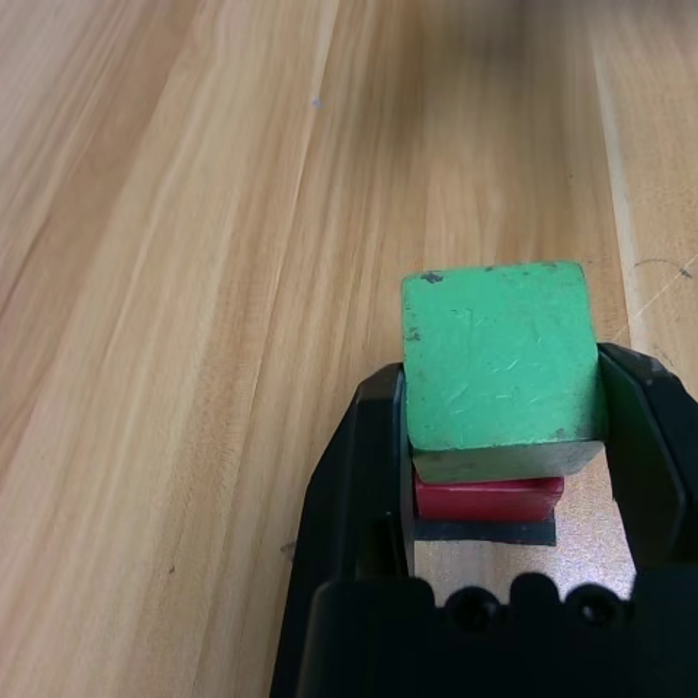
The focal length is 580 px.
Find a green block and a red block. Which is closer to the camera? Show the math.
Green block: at (505, 396), depth: about 11.8 cm
Red block: at (508, 500), depth: about 16.3 cm
Depths: 11.8 < 16.3
Closer: green block
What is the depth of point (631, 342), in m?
0.217
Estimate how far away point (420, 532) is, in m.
0.185
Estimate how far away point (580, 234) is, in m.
0.242
